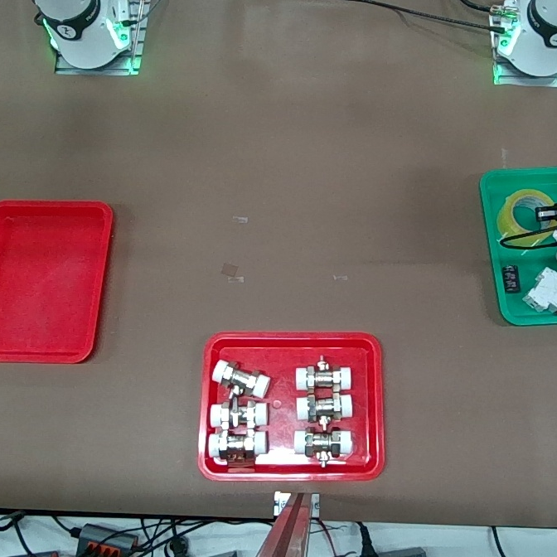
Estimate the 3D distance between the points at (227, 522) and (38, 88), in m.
1.036
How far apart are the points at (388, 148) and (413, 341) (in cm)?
42.9
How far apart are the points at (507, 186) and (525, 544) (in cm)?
69.3
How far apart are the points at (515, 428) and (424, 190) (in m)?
0.509
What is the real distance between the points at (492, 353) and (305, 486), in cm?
43.6
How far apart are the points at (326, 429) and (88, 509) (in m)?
0.446
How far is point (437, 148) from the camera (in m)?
1.200
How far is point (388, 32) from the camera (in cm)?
128.8
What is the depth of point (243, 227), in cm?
114.0
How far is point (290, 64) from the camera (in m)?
1.265
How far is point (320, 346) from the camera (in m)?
1.054
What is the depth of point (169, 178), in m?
1.182
